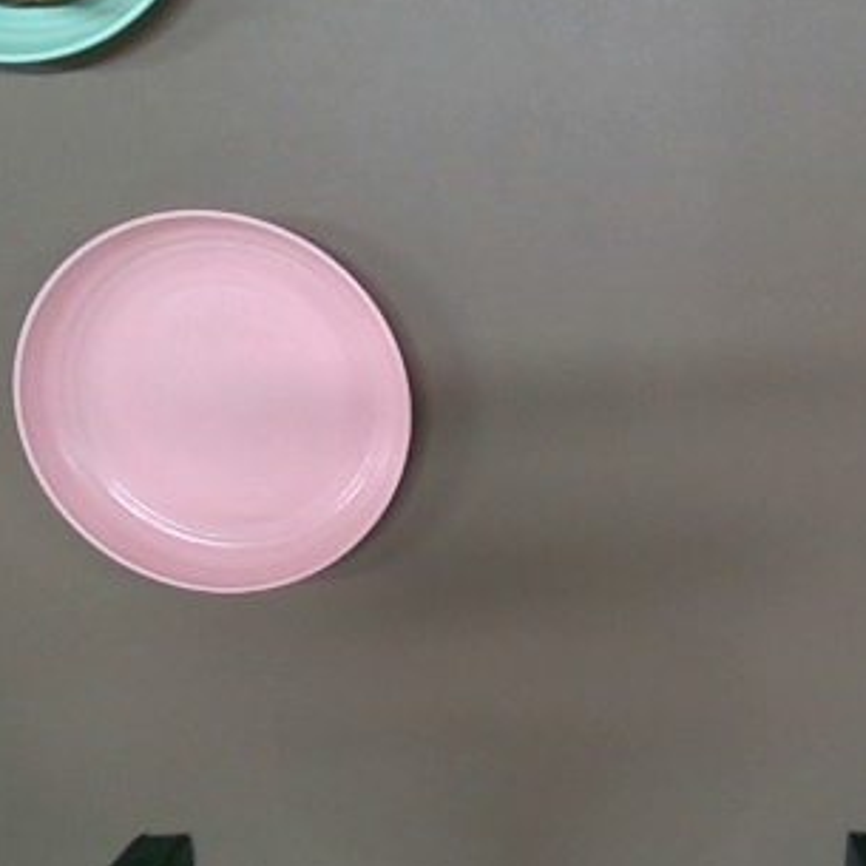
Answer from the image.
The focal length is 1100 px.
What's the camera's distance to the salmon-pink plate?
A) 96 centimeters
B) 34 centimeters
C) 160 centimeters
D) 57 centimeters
D
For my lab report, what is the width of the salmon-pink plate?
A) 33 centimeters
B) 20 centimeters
B
